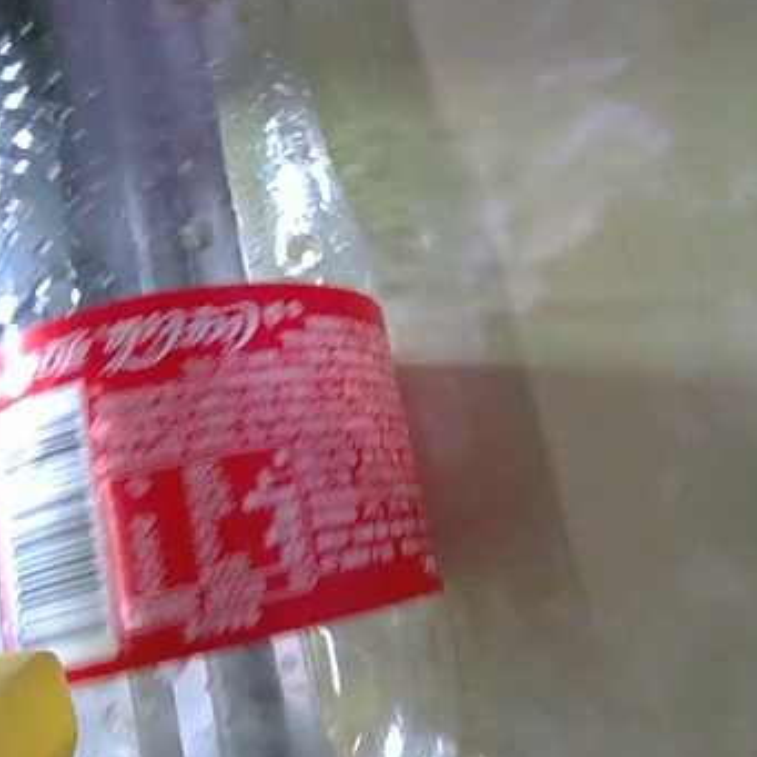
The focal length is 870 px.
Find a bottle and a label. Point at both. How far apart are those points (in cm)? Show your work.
Bottle: at (212, 542), depth ≈ 10.9 cm
Label: at (198, 451), depth ≈ 11.1 cm
Gap across the image ≈ 1.1 cm
Depth gap = 11.1 − 10.9 = 0.2 cm
Distance = √(gap across the image² + depth gap²) = √(1.1² + 0.2²) = 1.1 cm
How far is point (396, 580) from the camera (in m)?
0.12
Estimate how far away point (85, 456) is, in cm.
11.0
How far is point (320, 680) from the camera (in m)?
0.16
